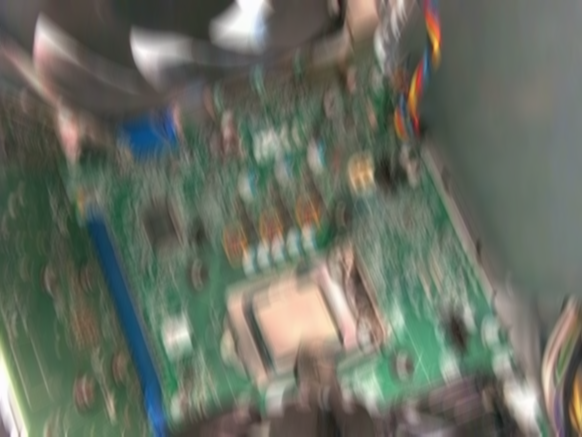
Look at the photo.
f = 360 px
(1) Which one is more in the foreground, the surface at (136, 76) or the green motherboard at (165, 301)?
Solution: The surface at (136, 76).
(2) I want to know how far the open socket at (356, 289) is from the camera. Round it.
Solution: 17 cm.
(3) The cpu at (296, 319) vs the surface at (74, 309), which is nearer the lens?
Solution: The surface at (74, 309).
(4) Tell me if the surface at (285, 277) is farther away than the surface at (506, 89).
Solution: Yes.
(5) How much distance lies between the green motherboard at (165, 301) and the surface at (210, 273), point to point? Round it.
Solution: 3 cm.
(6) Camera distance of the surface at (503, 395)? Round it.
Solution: 15 cm.
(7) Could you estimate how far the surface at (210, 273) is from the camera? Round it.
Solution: 18 cm.
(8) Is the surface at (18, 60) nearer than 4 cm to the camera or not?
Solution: No.
